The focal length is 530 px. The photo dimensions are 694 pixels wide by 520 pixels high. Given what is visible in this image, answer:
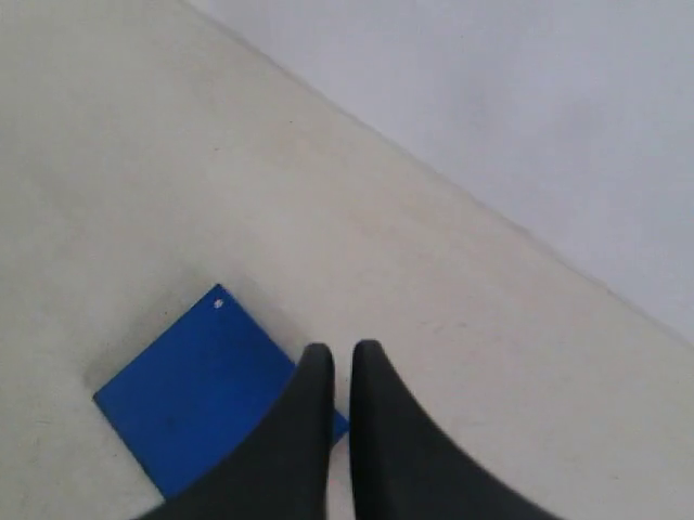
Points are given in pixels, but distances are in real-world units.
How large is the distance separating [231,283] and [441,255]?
223 millimetres

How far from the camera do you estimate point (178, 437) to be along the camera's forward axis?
487 mm

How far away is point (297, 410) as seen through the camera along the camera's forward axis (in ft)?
0.283

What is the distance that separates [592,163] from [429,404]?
25.2cm

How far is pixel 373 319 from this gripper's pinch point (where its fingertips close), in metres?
0.417

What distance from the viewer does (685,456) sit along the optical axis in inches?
18.18

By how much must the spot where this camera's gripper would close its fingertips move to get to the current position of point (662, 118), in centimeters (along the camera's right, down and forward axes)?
(21.1, -11.1, 23.9)

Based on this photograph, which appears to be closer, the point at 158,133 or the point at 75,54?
the point at 158,133

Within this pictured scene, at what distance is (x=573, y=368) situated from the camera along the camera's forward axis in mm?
500

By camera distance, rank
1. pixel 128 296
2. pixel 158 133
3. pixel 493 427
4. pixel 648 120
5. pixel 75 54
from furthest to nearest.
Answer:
pixel 75 54, pixel 158 133, pixel 128 296, pixel 493 427, pixel 648 120

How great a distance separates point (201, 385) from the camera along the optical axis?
50.8 centimetres

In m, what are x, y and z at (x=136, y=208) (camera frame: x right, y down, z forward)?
(-0.239, -0.033, 0.614)

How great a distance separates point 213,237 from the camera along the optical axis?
0.588m

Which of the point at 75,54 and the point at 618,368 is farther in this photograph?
the point at 75,54

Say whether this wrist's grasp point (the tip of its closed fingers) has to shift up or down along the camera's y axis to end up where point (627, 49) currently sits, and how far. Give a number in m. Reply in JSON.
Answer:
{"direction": "up", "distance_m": 0.151}

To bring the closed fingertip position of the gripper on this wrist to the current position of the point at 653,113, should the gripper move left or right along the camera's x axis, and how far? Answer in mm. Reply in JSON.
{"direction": "right", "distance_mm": 206}

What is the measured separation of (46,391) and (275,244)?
0.863 feet

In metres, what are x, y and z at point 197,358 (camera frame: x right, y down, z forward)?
(-0.143, 0.117, 0.520)

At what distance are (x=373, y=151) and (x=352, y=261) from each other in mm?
144

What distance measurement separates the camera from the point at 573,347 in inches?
20.03

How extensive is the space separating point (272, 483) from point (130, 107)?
703mm

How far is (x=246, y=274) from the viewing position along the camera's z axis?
0.565 meters

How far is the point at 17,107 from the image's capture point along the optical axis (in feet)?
2.308

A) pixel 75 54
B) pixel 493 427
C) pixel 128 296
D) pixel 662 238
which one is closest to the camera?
pixel 662 238

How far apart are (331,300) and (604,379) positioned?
26.5 cm

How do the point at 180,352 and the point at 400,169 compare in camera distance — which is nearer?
the point at 180,352

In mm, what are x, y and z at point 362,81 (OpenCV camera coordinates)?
(19, -168, 578)
